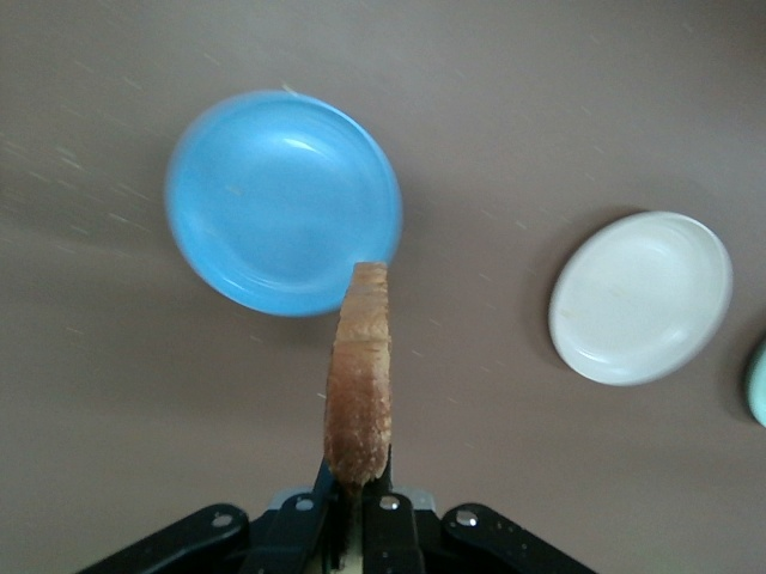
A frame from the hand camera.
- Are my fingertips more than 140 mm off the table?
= yes
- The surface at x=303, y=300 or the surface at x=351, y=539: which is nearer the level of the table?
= surface at x=303, y=300
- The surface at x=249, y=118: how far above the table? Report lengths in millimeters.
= 17
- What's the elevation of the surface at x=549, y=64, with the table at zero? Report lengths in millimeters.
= 0
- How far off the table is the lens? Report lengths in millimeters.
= 439
